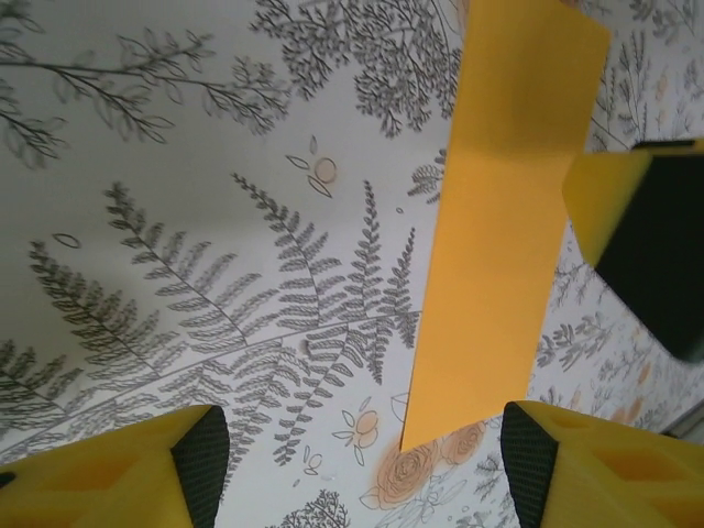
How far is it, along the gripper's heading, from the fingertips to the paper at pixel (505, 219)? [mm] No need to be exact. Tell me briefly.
109 mm.
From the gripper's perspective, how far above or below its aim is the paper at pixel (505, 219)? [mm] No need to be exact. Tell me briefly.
Estimate: 8 mm up.
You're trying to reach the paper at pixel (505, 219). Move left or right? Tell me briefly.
I'd say right.
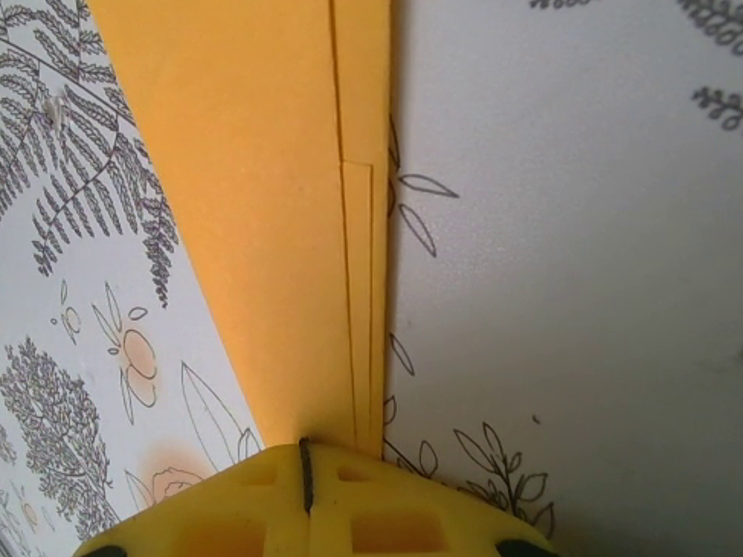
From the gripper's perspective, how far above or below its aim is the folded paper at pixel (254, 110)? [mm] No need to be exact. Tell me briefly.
Estimate: 56 mm up.
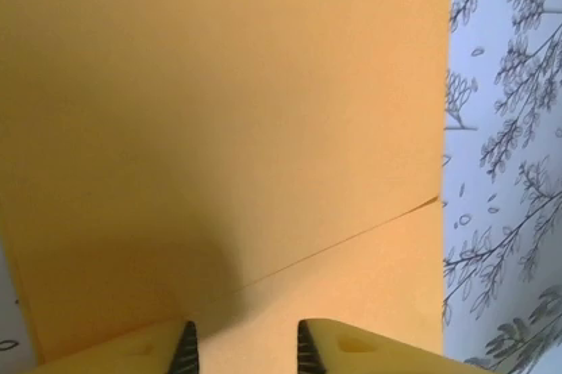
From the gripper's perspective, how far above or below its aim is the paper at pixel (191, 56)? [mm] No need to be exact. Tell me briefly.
Estimate: 49 mm up.
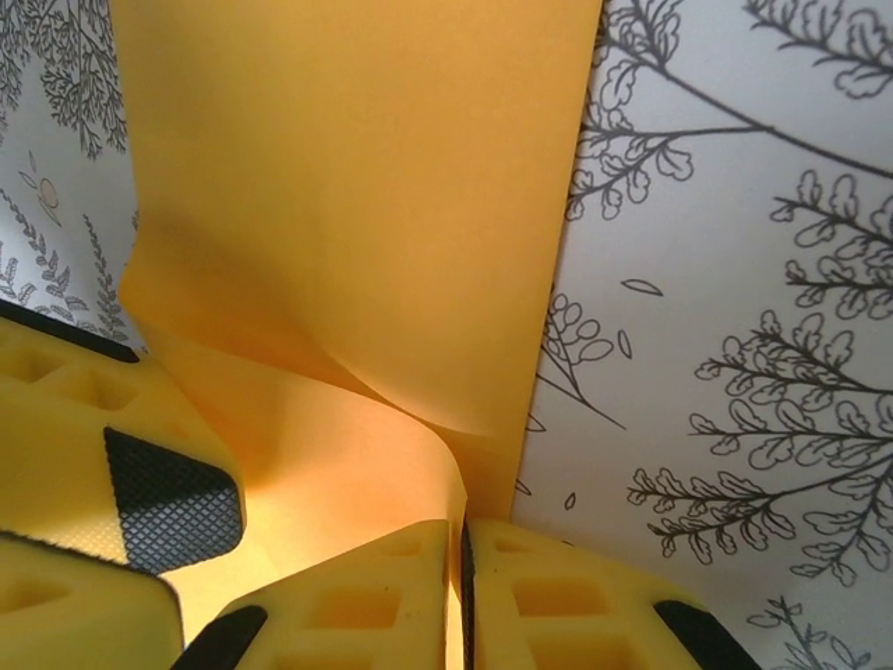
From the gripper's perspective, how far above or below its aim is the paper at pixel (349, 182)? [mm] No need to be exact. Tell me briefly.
Estimate: 57 mm up.
